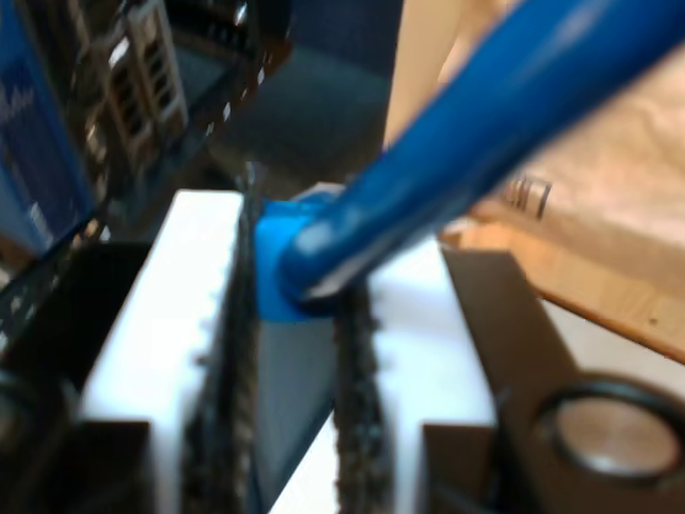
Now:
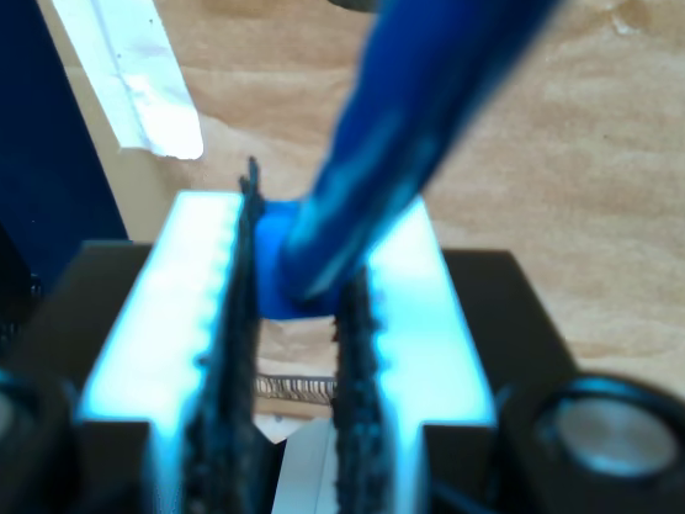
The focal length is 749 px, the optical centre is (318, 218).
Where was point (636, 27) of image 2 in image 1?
out of view
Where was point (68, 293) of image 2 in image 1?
on the gripper
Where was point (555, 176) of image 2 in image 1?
out of view
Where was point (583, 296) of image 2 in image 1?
out of view
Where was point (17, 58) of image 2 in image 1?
out of view
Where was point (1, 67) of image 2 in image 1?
out of view
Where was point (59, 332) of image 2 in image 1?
on the gripper
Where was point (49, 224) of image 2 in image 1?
out of view
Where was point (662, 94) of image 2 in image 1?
out of view
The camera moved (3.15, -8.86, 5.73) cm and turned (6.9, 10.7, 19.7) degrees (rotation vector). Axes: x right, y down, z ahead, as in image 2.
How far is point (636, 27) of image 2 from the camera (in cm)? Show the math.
In image 1: out of view, so can't triangulate
Depth by eye: about 27.3 cm
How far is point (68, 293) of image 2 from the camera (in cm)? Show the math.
In image 1: it moves with the camera, so can't triangulate
Depth by eye: about 8.7 cm
